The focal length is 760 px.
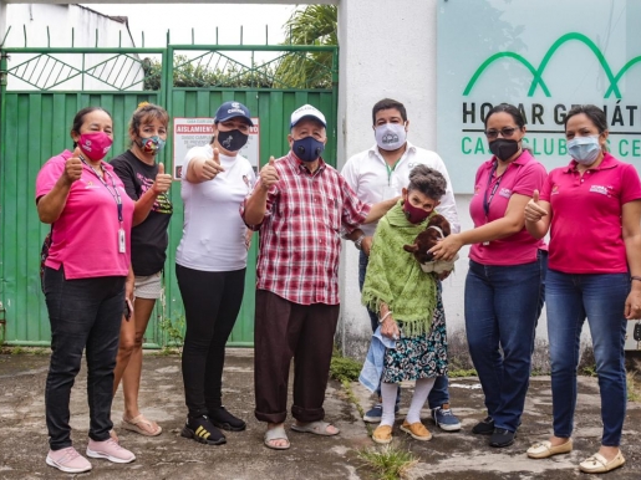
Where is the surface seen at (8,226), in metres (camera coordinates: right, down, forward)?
(-2.68, -0.11, 6.55)

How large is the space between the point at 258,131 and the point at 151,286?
2.60 m

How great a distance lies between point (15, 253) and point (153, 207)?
3028 mm

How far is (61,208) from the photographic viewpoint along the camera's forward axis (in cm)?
346

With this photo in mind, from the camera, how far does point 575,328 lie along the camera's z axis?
386 cm

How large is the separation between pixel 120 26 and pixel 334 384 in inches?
372

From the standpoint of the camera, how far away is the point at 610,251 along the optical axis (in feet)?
12.1

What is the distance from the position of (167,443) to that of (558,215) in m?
2.39

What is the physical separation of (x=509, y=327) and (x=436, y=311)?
0.42 meters

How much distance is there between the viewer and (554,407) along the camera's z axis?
3938 mm

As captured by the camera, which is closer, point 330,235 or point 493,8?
point 330,235

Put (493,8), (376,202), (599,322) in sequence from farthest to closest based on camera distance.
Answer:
(493,8) → (376,202) → (599,322)

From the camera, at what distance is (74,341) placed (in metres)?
3.58

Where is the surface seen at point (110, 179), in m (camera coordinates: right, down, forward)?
(-1.04, -0.30, 3.77)

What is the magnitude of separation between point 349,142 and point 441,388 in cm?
227

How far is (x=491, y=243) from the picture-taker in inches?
164

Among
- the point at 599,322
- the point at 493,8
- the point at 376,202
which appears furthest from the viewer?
the point at 493,8

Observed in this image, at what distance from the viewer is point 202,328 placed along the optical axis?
407 cm

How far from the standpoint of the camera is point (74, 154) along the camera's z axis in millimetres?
3581

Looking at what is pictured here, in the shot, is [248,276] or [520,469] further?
[248,276]

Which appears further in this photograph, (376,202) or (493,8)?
(493,8)

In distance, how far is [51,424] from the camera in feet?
11.9

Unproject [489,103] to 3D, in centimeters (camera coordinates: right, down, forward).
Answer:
(134, -108, 599)
